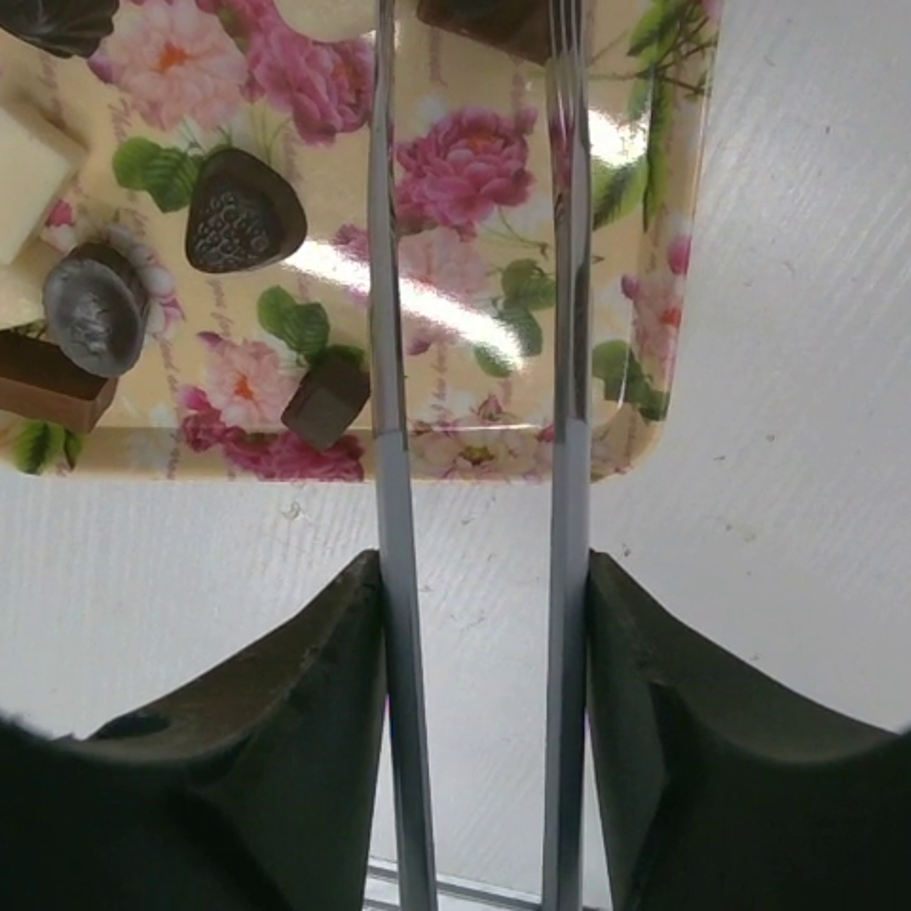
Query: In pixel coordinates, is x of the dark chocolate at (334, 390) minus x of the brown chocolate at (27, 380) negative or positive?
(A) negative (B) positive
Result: B
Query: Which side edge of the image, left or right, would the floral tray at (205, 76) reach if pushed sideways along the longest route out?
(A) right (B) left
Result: A
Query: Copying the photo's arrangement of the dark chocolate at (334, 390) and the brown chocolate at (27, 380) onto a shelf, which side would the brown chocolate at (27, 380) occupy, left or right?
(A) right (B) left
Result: B
